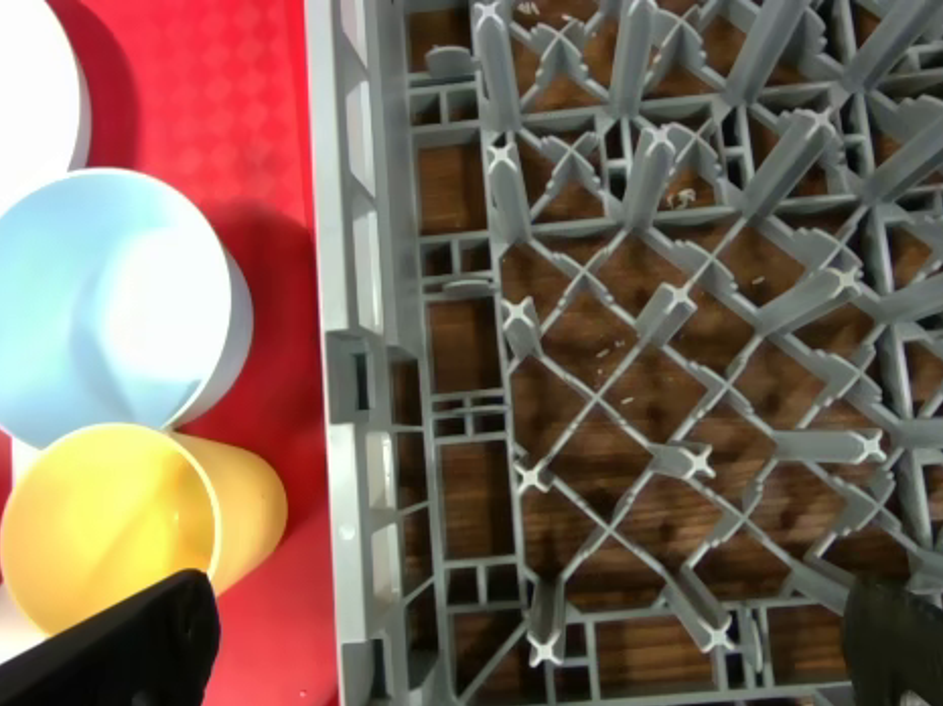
Looking at this frame, should the TCP go left to align with the light blue bowl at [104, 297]? Yes or no?

yes

what's the side-to-side gap from the fingers to the yellow cup

left by 168 mm

Forward gap along the gripper's pointing direction between gripper tips and the yellow cup?

158 mm

Along the gripper's forward direction, how far do the fingertips have left to the light blue bowl?

220 mm

